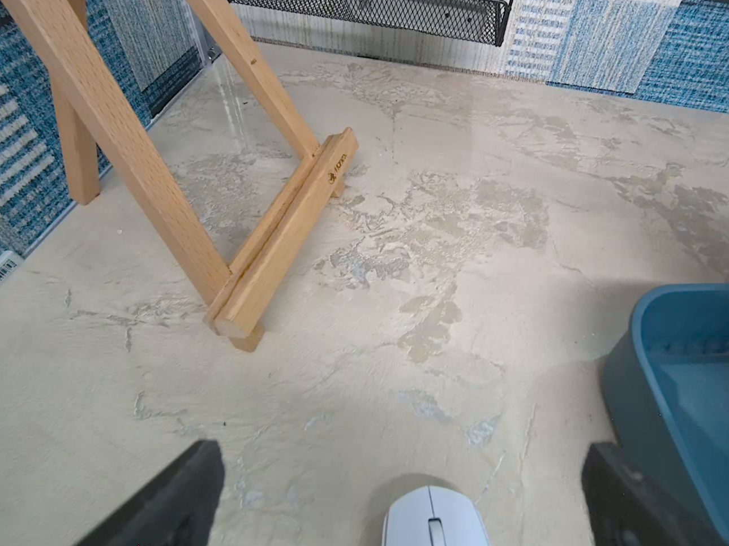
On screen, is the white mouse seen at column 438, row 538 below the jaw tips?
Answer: yes
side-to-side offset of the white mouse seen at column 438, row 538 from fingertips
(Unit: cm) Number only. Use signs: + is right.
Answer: +1.5
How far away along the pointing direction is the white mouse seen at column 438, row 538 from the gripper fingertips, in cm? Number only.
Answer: 4.3
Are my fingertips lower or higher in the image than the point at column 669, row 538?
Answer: higher
